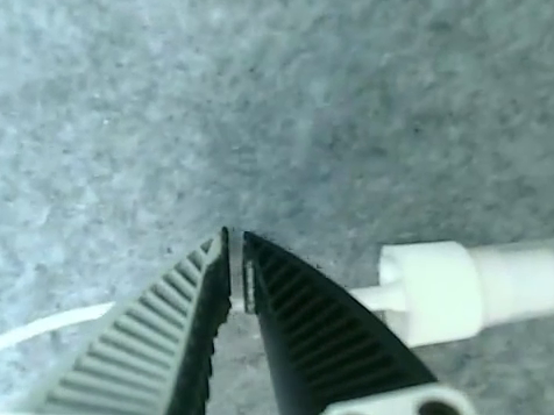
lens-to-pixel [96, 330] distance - 98 millimeters
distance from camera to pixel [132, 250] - 133 millimeters
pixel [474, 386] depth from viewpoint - 160 millimeters
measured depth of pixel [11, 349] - 143 millimeters
